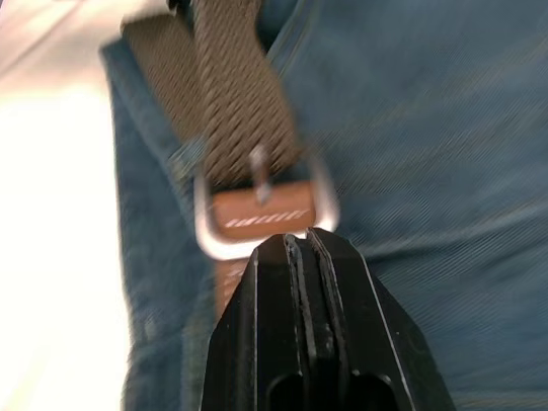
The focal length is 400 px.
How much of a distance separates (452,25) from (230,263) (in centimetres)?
16.4

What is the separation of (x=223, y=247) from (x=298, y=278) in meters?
0.04

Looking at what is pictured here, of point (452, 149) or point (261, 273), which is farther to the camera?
point (452, 149)

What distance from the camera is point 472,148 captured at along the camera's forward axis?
14.2cm

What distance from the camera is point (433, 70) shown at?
0.17m

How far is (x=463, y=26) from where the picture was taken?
18.5 cm

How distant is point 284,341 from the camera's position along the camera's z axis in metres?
0.06

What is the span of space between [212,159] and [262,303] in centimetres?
5.6

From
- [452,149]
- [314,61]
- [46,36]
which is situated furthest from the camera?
[46,36]

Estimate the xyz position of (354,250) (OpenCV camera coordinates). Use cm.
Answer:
(1.6, 0.9, 7.7)

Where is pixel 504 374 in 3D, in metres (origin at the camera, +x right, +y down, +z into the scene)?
(0.061, 0.044, 0.101)

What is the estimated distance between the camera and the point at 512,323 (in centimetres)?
10.6

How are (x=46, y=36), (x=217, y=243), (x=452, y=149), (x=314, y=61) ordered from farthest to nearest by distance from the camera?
(x=46, y=36), (x=314, y=61), (x=452, y=149), (x=217, y=243)

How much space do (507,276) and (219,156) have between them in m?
0.09

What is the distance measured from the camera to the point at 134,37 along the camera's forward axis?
8.14 inches

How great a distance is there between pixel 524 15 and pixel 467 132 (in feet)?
0.26

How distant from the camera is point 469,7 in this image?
189mm

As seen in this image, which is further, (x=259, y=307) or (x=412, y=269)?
(x=412, y=269)

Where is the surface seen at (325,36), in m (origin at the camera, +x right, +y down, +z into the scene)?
(0.026, -0.086, 0.199)

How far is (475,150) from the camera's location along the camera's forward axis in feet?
0.46

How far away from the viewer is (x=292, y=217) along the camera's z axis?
104 mm

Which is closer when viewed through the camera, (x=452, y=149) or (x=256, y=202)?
(x=256, y=202)
